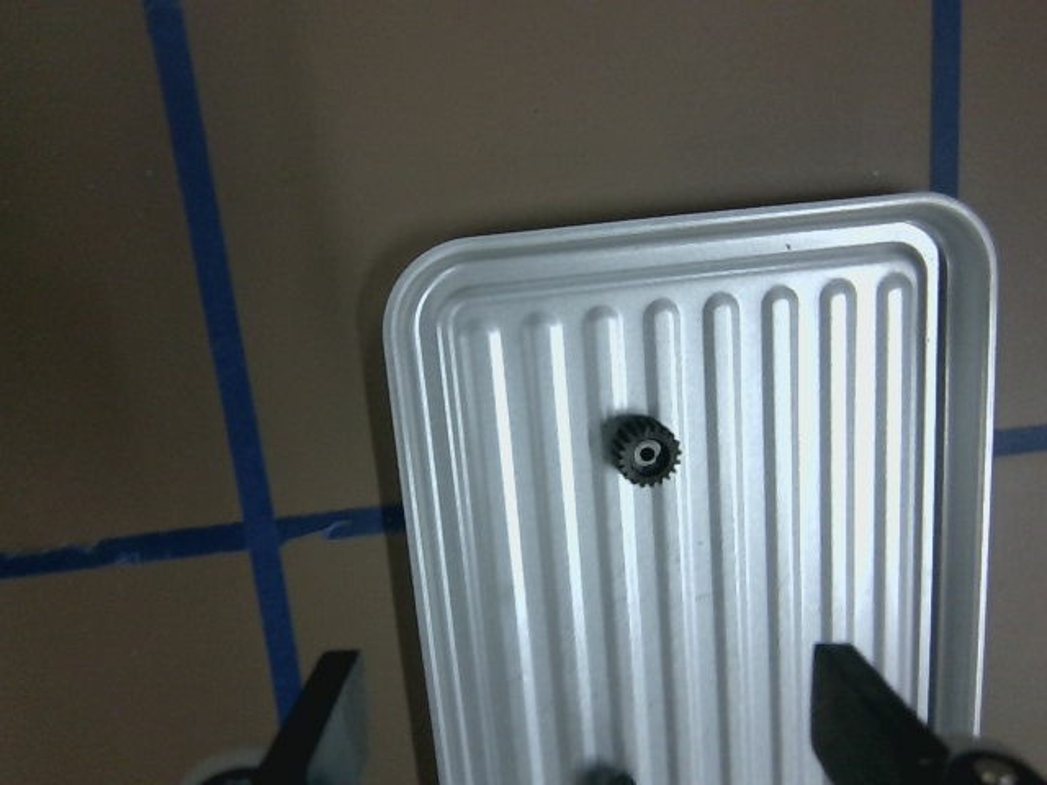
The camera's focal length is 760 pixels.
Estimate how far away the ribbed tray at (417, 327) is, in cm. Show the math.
Real span ≈ 20.3 cm
Edge pixels: (407, 543), (990, 487)
Apparent span = √((990 - 407)² + (543 - 487)²) = 586 px
Depth = focal length × real span / apparent span = 760 × 20.3 / 586 = 26.3 cm
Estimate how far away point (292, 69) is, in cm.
22.3
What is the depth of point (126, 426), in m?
0.24
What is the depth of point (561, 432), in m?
0.25
